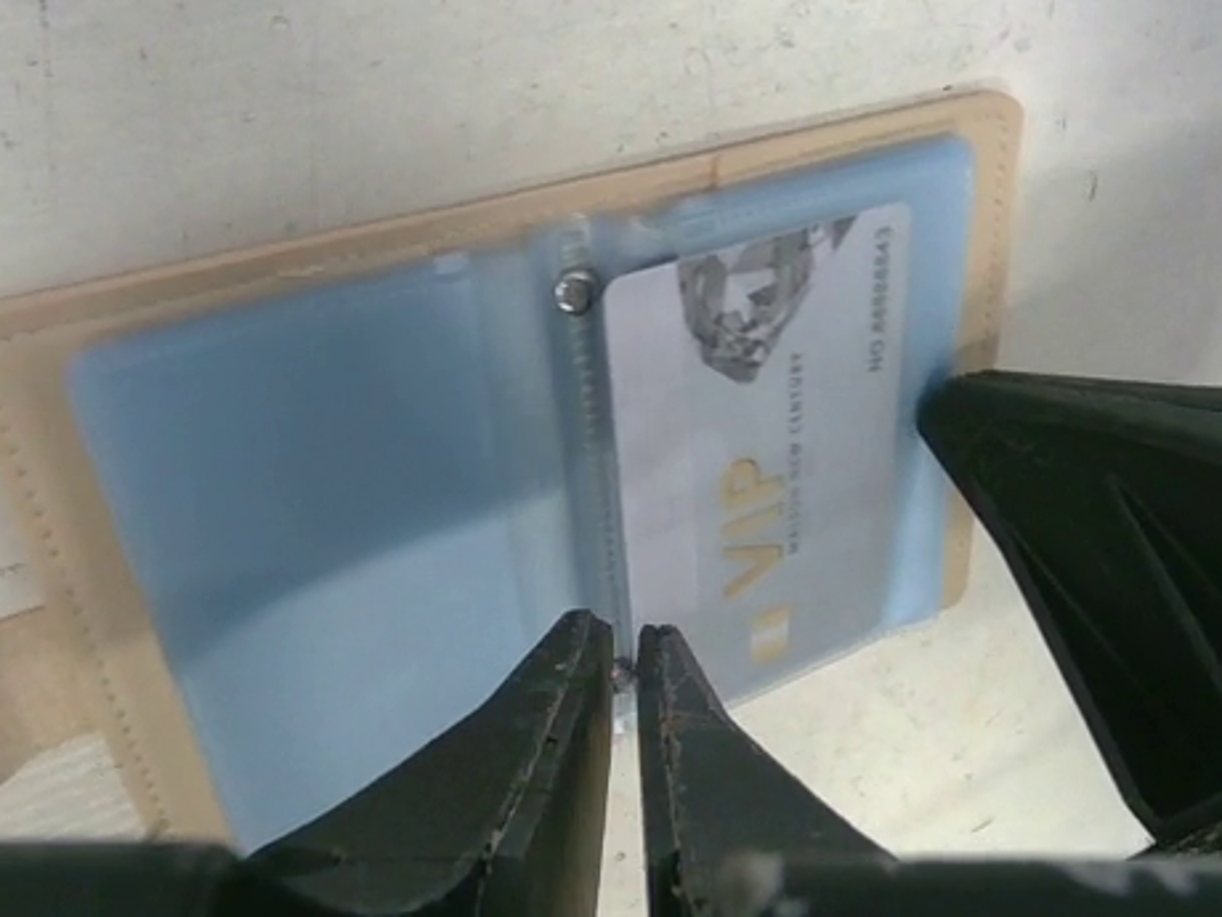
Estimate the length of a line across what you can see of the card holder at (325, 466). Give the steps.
True size ≈ 14.2 cm
Edges: (47, 591), (915, 405)
Apparent size = sqrt((915 - 47)^2 + (591 - 405)^2) = 888 px
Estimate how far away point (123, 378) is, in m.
0.14
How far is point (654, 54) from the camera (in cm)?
15.7
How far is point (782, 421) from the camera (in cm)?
19.3
